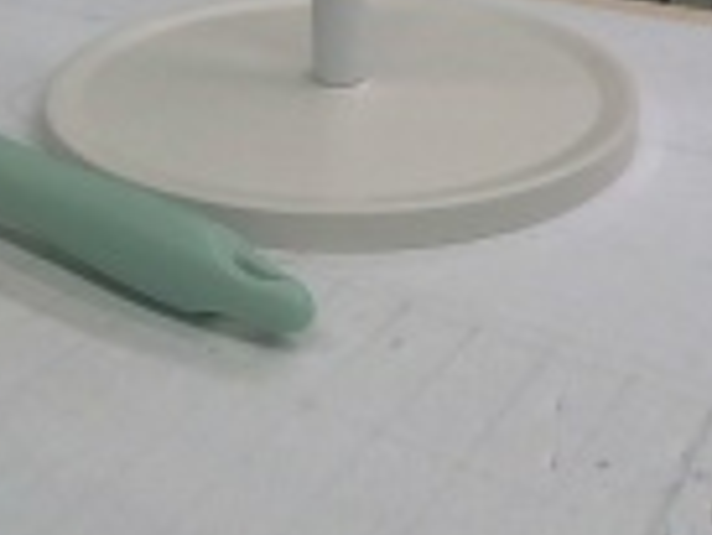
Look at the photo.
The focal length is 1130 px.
Is the camera closer to the point at (x=465, y=49) than to the point at (x=319, y=386)? True or false?
Answer:
false
Can you tell how far the handle at (x=116, y=225) is from the camera? In meters, please. Roughly is fine.
Answer:
0.29 m
What's the depth to the point at (x=678, y=12)? In meters, please. Roughly is fine.
Answer:
0.50 m
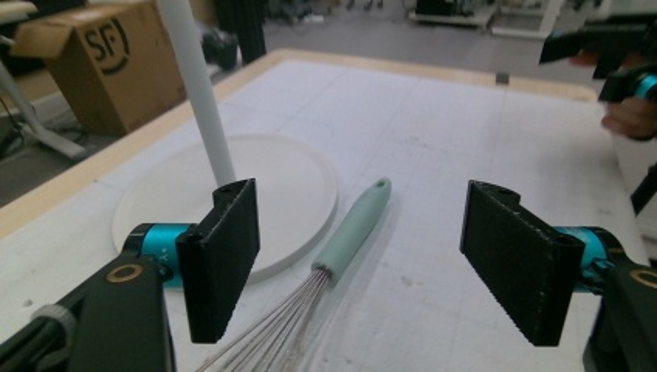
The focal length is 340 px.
Is the camera closer to the mint-green handle at (x=354, y=227) than to the point at (x=447, y=62)? True or false?
Answer:
true
Can you tell how far the point at (x=397, y=279) is from the camera? In meters, please. Roughly is fine.
Answer:
0.26 m
What's the depth to the point at (x=499, y=72)? In meters, please. Roughly is fine.
Answer:
2.10 m
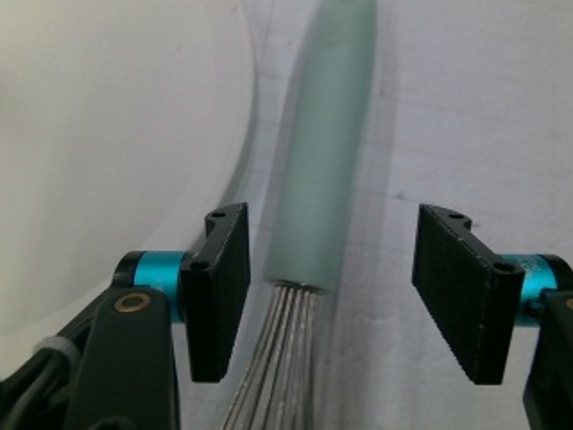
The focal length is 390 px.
Is the camera closer to the whisk at (x=316, y=199) than to the point at (x=489, y=273)? True or false?
Answer:
false
Can you tell how far the point at (x=194, y=56) is from the camera? In meters, please. Roughly is fine.
Answer:
0.14 m
What's the depth to the point at (x=283, y=185)? In meters, please. Roughly is fine.
Answer:
0.13 m
